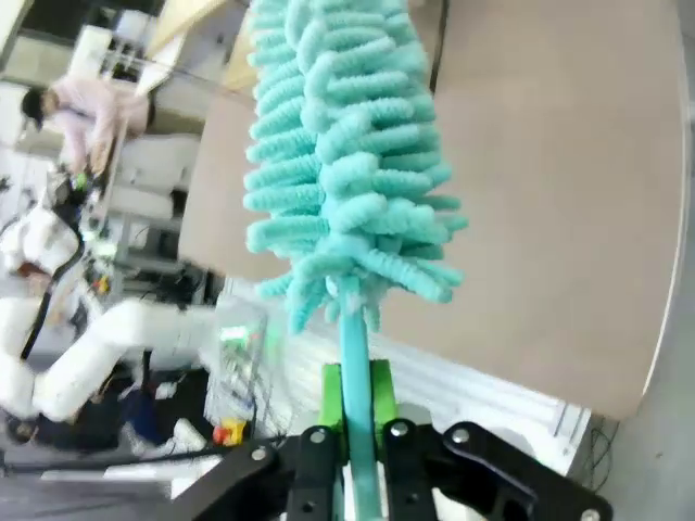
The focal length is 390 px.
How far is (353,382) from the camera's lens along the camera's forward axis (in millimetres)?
119

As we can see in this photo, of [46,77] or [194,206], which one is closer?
[194,206]

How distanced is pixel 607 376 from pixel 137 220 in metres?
2.458

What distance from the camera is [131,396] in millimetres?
2130

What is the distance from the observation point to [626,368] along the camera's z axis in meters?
0.368

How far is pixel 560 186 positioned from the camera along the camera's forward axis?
1.443ft

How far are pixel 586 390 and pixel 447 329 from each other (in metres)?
0.211

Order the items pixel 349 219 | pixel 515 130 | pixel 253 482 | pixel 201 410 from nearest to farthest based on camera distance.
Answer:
1. pixel 253 482
2. pixel 349 219
3. pixel 515 130
4. pixel 201 410

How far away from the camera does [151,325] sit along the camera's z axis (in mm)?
834

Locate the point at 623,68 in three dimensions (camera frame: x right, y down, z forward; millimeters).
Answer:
(361, -260, 373)

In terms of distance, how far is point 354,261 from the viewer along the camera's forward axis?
0.115m

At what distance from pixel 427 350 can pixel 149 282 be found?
7.602 ft

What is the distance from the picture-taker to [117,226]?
215.4cm

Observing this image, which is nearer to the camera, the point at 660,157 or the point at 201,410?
the point at 660,157

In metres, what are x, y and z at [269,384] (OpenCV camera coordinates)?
(-0.206, 0.310, 0.991)

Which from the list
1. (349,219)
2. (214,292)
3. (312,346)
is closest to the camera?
(349,219)

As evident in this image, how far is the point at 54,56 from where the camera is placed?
3927mm

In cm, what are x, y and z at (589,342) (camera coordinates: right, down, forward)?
(29.0, 9.0, 40.3)

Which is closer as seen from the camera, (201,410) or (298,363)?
(298,363)

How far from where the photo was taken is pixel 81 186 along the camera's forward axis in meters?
0.807

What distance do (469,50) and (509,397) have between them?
0.567 meters

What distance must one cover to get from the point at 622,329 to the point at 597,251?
0.099m

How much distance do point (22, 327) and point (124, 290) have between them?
1.686m
